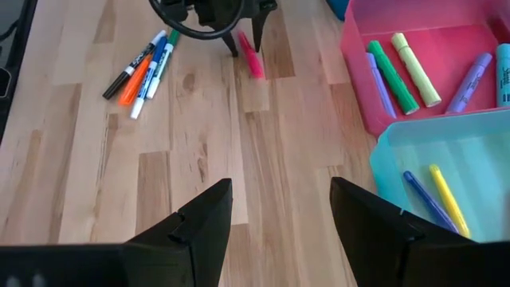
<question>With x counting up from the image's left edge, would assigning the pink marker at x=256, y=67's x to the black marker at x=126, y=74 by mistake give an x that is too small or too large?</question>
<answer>Too large</answer>
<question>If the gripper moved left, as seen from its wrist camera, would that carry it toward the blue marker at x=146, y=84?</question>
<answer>Yes</answer>
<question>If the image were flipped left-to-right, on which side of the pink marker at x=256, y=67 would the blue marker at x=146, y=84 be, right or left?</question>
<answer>Right</answer>
